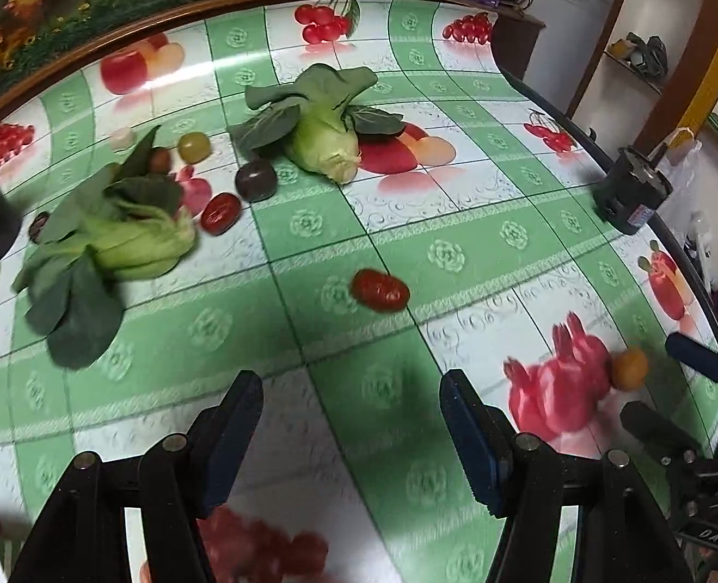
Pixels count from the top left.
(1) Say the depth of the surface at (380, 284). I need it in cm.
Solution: around 16.0 cm
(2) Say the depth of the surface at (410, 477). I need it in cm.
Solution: around 12.9 cm
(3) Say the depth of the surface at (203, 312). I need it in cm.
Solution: around 15.8 cm
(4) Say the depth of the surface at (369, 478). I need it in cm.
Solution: around 12.8 cm
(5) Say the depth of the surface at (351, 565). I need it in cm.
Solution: around 10.7 cm
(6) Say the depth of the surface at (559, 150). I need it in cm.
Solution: around 27.8 cm
